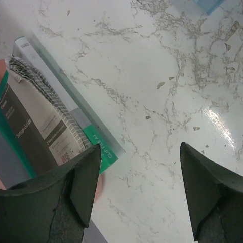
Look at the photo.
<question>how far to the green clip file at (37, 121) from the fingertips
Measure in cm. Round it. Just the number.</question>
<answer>33</answer>
